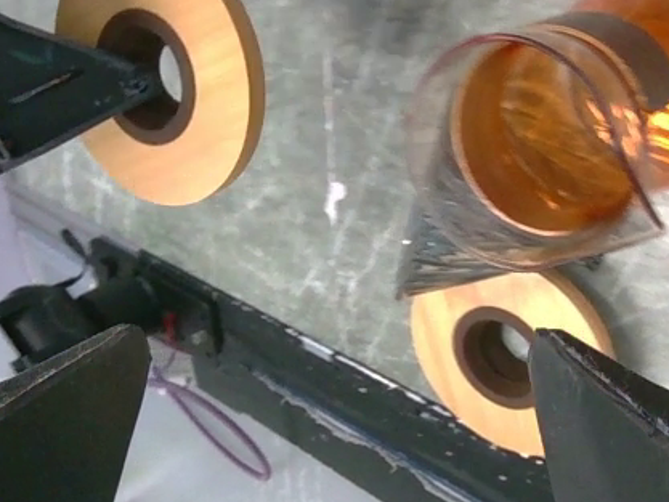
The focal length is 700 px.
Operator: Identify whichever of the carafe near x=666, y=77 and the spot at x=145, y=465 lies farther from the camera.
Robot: spot at x=145, y=465
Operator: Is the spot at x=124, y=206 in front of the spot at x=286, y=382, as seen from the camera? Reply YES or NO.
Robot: NO.
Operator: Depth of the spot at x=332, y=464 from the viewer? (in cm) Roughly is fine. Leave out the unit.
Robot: 57
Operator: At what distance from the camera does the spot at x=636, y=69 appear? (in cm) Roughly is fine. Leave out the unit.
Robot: 19
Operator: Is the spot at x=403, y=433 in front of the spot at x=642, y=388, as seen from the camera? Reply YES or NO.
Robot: NO.
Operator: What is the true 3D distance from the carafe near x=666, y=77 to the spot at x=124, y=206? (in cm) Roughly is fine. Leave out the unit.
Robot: 55
